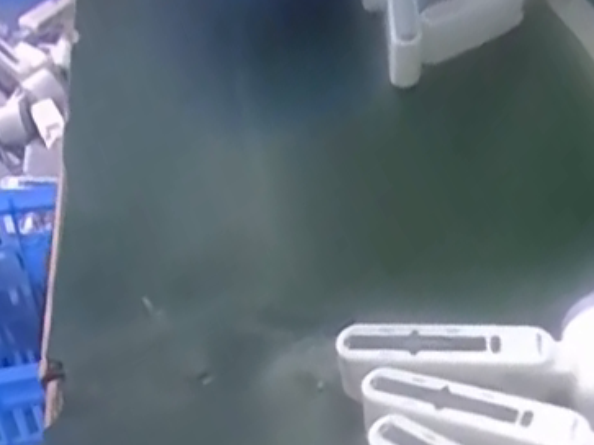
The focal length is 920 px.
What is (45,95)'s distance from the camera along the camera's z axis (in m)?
1.132

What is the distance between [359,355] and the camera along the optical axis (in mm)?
443

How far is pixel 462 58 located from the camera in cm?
71.9

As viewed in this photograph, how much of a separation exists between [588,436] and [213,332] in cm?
19.8

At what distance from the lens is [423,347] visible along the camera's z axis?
439mm

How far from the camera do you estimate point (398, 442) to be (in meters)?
0.402

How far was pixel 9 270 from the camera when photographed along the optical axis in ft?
3.585

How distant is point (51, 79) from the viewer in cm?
114.8

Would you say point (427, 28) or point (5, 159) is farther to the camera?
point (5, 159)

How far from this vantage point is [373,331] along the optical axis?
44.6cm

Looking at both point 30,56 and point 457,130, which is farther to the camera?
point 30,56

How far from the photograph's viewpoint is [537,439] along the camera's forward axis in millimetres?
397

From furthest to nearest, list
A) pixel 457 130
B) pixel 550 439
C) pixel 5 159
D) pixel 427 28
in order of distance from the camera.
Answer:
pixel 5 159
pixel 457 130
pixel 427 28
pixel 550 439

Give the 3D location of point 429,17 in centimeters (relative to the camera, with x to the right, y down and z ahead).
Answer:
(9.8, -15.1, 68.1)

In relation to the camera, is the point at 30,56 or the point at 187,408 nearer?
the point at 187,408

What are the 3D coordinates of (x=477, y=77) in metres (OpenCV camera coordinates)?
(0.143, -0.115, 0.735)

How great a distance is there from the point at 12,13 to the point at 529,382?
0.920 m

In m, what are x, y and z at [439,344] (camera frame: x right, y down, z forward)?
(0.068, 0.058, 0.440)

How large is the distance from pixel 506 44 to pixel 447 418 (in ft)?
1.298

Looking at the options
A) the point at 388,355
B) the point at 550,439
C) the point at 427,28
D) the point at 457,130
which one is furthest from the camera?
the point at 457,130

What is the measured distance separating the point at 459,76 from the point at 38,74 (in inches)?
24.34

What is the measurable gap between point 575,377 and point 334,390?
0.119 m
